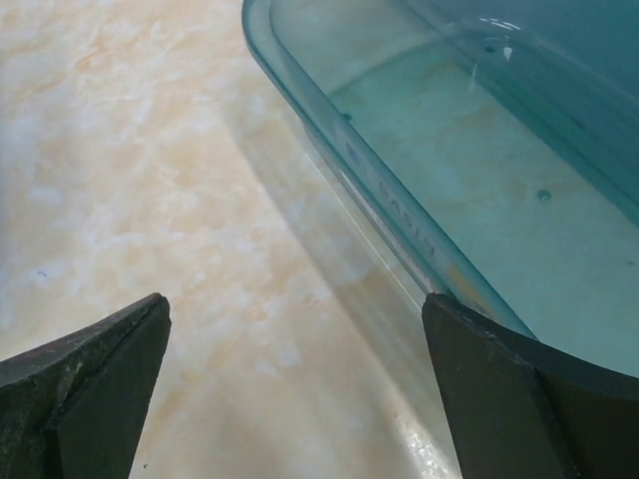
Q1. what is distance of pixel x=25, y=405 to the camera
A1. approximately 70 millimeters

Q2. Is pixel x=32, y=152 at a shallower depth than pixel x=636, y=388? Yes or no?
A2. no

Q3. At what distance from the camera does pixel x=334, y=188 appear?
A3. approximately 267 millimeters

Q4. How far back from the lens is pixel x=490, y=256?
A4. approximately 242 millimeters

Q5. Guess how far pixel x=78, y=148 is from the lens.
A5. approximately 292 millimeters

